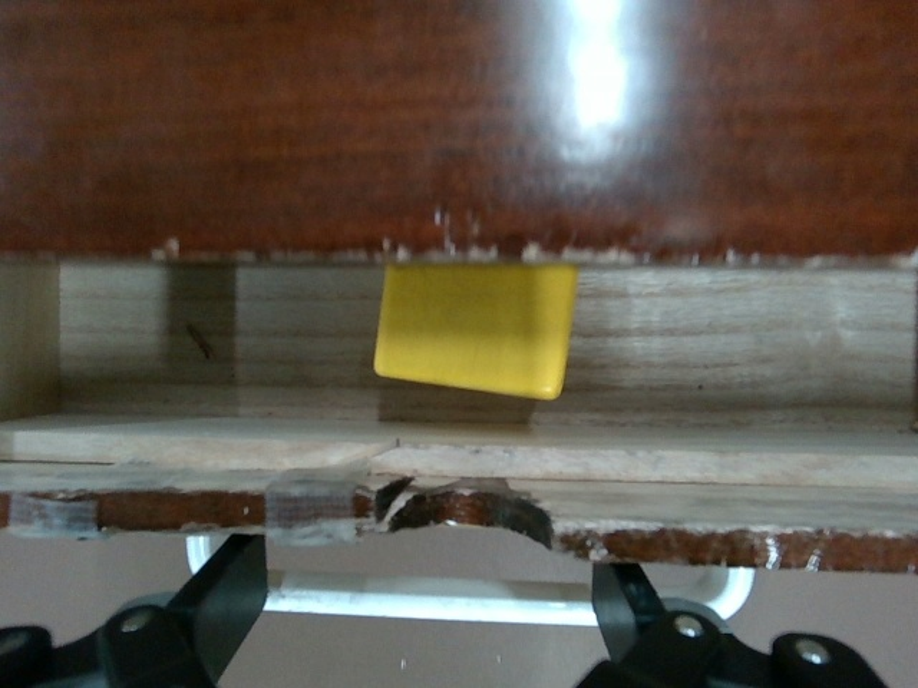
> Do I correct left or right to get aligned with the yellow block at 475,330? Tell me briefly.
I'd say right.
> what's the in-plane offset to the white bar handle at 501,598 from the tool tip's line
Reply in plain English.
0.9 in to the right and 1.2 in down to line up with the white bar handle at 501,598.
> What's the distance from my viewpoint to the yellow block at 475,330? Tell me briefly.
The yellow block at 475,330 sits about 5.9 in away.
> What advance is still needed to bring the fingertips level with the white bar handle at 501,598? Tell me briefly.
Roughly 1.4 in.
